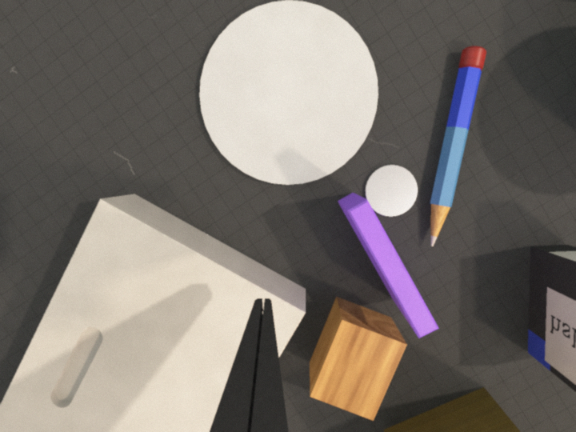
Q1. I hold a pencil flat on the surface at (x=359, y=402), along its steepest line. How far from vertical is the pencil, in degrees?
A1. roughly 90°

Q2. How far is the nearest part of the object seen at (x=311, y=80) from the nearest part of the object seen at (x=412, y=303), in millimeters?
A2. roughly 14 mm

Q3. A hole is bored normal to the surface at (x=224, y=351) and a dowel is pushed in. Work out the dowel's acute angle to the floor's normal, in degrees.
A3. roughly 0°

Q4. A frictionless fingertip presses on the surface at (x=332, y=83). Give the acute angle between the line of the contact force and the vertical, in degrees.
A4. roughly 0°

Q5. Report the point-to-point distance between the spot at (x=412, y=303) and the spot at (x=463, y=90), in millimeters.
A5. roughly 100 mm

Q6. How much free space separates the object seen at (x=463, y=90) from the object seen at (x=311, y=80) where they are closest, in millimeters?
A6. roughly 34 mm

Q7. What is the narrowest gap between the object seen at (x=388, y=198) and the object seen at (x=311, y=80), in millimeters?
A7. roughly 13 mm

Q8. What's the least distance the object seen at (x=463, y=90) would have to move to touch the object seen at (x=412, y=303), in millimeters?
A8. roughly 20 mm

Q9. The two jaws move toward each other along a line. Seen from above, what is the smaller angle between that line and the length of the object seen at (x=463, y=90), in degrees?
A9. roughly 81°

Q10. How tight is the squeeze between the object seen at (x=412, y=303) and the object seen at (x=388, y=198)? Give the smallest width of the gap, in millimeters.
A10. roughly 4 mm

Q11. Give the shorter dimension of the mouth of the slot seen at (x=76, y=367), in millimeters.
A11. roughly 10 mm

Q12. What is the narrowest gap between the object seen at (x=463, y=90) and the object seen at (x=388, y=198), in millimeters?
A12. roughly 7 mm

